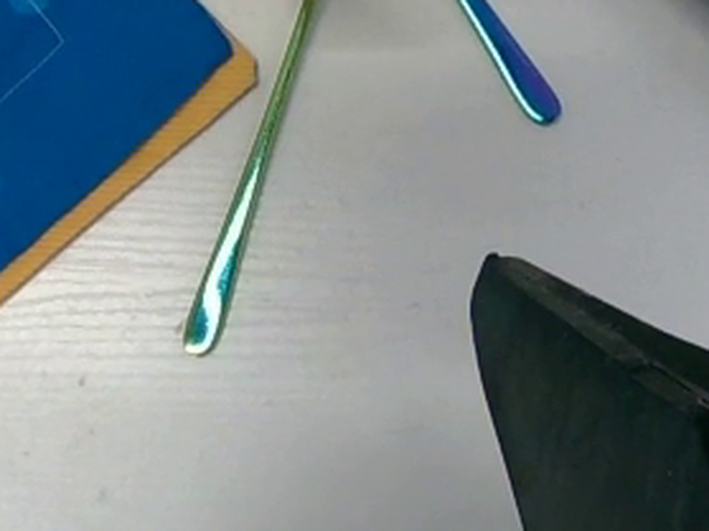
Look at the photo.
What distance separates point column 97, row 494 from the camera?

315mm

Taking depth into account, what's the distance between point column 97, row 494 and point column 354, row 290?

103mm

What's the spatial distance between point column 120, row 268 and point column 166, row 69?

69mm

If you stretched a string from point column 19, row 308 straight to point column 410, row 336, how long would it be?

126mm

Estimate how far from the lens point column 19, row 308 is.

319mm

What's the camera's distance to point column 166, row 69?

331mm

Range to point column 410, row 336?

331mm

